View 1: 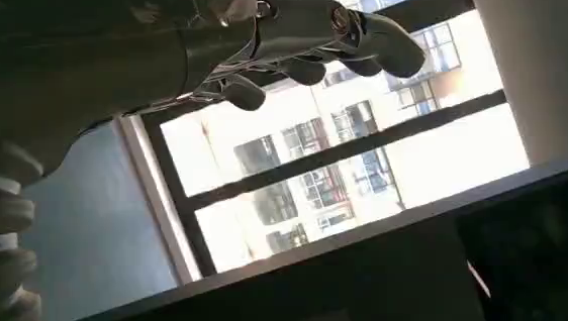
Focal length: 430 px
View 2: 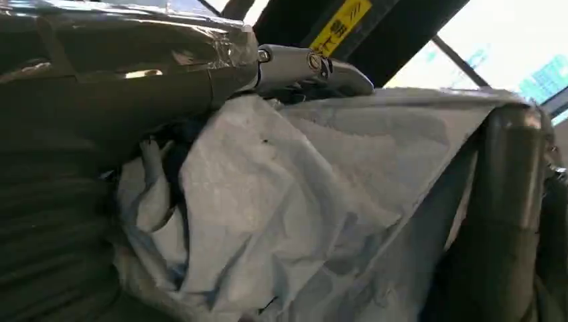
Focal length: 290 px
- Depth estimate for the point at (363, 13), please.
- 10.8 inches.
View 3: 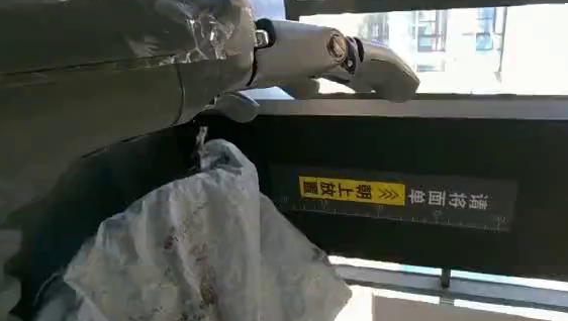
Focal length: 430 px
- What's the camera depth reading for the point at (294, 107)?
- 15.0 inches.
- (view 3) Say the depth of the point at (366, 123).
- 13.7 inches.
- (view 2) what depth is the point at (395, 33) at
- 11.0 inches.
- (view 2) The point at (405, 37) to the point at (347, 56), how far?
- 2.3 inches.
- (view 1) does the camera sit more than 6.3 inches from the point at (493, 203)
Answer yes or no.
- Yes.
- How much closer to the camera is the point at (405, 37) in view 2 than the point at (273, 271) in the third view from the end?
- 2.9 inches.
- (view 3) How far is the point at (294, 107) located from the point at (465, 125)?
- 5.6 inches.
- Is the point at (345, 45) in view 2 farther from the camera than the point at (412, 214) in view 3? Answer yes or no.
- No.
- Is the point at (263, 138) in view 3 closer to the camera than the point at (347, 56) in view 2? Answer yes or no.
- No.
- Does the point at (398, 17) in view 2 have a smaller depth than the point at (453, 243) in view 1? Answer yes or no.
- Yes.
